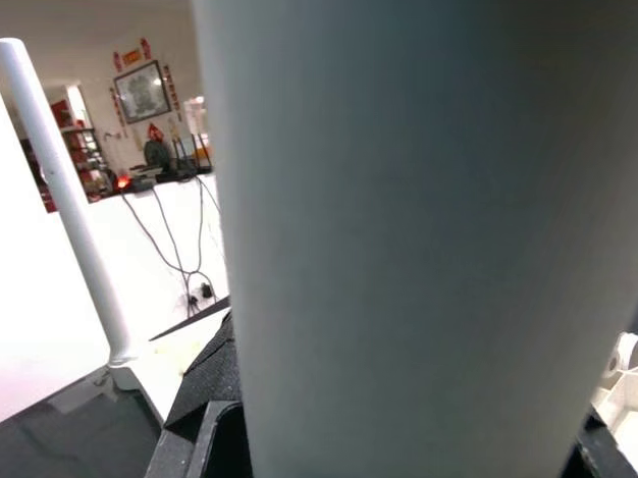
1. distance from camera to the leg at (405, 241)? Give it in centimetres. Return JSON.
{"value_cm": 4.5}
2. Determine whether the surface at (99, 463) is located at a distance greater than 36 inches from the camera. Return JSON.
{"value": false}
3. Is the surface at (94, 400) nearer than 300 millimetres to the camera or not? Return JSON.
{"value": false}
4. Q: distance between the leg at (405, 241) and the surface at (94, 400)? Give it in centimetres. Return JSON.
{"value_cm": 52.7}
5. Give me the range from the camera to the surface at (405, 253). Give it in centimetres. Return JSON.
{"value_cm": 4.6}
